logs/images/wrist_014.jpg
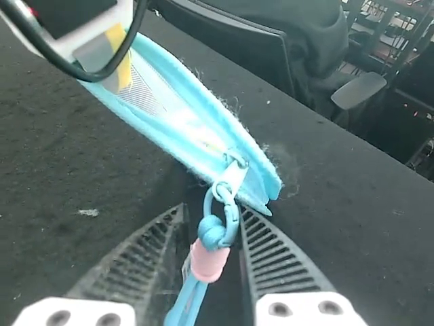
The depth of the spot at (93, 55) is 13 centimetres.
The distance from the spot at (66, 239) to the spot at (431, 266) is 33 centimetres.
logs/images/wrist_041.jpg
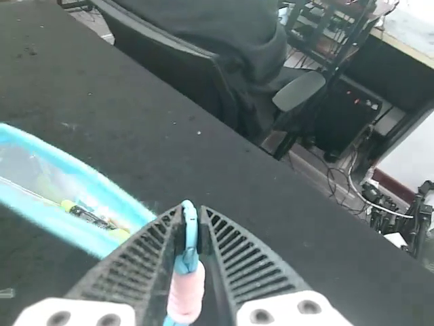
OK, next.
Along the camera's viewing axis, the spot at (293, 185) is 44 centimetres out.
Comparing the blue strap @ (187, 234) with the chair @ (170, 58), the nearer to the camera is the blue strap.
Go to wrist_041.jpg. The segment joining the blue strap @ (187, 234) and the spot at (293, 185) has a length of 34 centimetres.
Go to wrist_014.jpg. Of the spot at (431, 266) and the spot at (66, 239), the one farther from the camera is the spot at (431, 266).
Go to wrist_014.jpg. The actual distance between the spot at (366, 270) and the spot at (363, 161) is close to 15 centimetres.
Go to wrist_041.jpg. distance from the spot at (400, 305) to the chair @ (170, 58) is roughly 54 centimetres
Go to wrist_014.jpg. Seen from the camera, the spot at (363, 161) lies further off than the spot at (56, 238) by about 13 centimetres.
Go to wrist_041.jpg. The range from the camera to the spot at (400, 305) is 36 centimetres.
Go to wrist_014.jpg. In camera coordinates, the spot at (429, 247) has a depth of 30 centimetres.
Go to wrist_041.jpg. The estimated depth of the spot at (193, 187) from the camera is 40 centimetres.
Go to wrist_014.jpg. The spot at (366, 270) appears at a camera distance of 27 centimetres.
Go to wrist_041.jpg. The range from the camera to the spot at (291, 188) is 44 centimetres.
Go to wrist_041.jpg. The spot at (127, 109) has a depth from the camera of 46 centimetres.
